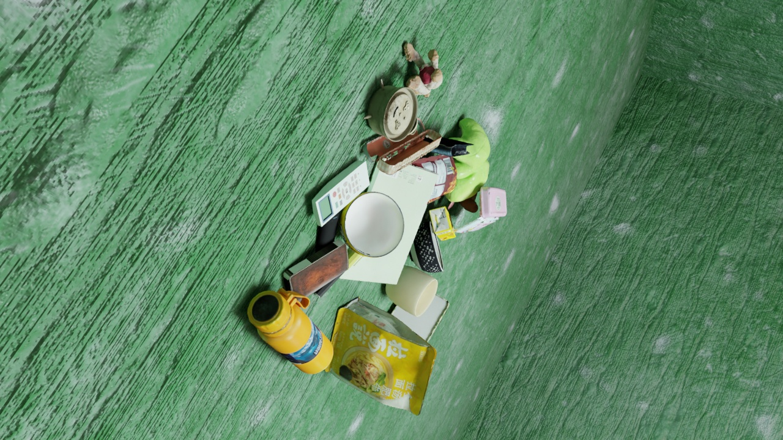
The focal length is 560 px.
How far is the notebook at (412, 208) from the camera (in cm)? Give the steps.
Edges: (409, 165), (369, 282)
True span ~ 24.6 cm
Span in the image = sqrt((409 - 369)**2 + (282 - 165)**2) = 124 px
Distance from the camera = focal length * true span / span in the image = 560 * 24.6 / 124 = 111.1 cm
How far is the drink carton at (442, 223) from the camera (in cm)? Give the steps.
Edges: (435, 208), (447, 240)
True span ~ 8.1 cm
Span in the image = sqrt((447 - 435)**2 + (240 - 208)**2) = 34 px
Distance from the camera = focal length * true span / span in the image = 560 * 8.1 / 34 = 133.4 cm
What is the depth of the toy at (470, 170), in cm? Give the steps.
Edges: (473, 119), (465, 208)
True span ~ 21.0 cm
Span in the image = sqrt((473 - 465)**2 + (208 - 119)**2) = 89 px
Distance from the camera = focal length * true span / span in the image = 560 * 21.0 / 89 = 132.1 cm
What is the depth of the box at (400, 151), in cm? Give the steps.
Edges: (378, 167), (439, 133)
True span ~ 13.0 cm
Span in the image = sqrt((439 - 378)**2 + (167 - 133)**2) = 70 px
Distance from the camera = focal length * true span / span in the image = 560 * 13.0 / 70 = 104.0 cm
